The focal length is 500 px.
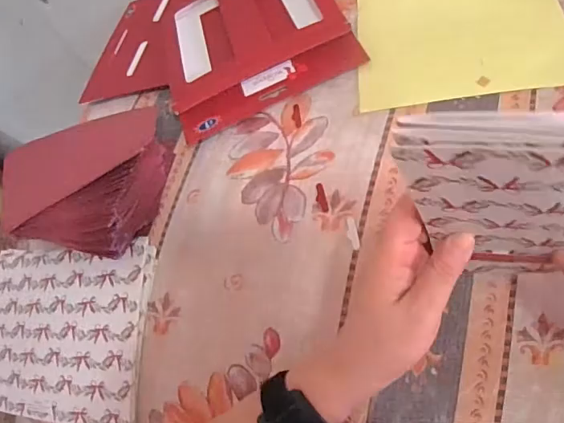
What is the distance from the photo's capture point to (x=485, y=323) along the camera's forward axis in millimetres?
322

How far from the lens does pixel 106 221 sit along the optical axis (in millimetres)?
405

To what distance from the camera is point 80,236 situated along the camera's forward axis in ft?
1.40

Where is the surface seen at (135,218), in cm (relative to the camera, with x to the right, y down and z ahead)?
(-13.5, 0.5, 44.1)

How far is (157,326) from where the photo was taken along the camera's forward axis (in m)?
0.42

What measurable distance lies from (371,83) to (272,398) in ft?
0.96

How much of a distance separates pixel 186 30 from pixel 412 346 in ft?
1.49

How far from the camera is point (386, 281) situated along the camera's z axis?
0.900 feet

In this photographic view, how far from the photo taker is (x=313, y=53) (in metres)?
0.48

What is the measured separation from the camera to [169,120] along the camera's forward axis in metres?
0.53

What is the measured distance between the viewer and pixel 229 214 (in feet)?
1.45

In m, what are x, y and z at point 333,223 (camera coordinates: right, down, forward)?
(0.042, 0.010, 0.400)

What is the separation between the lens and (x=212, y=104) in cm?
49.8

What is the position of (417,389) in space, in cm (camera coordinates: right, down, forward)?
(9.1, 12.5, 32.3)
